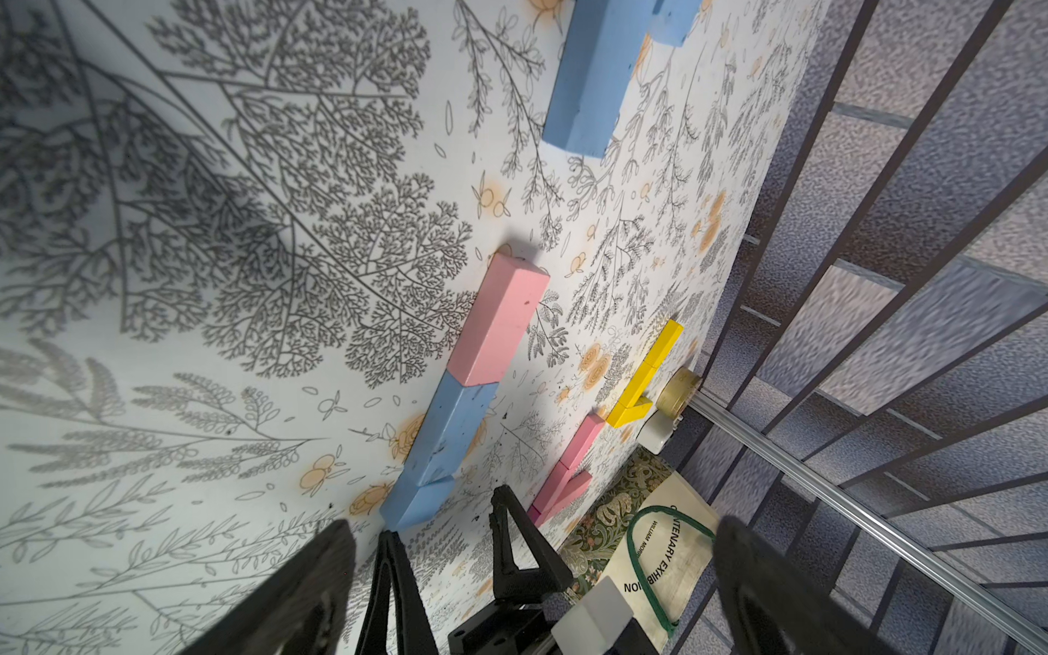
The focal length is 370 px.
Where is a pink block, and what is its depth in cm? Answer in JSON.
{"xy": [514, 283], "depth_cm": 16.3}
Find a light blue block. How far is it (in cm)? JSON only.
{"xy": [609, 23], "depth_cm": 12.8}
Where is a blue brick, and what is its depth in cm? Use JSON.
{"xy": [412, 503], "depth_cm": 19.2}
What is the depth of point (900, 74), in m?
0.339
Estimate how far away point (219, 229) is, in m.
0.090
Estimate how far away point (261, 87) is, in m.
0.082
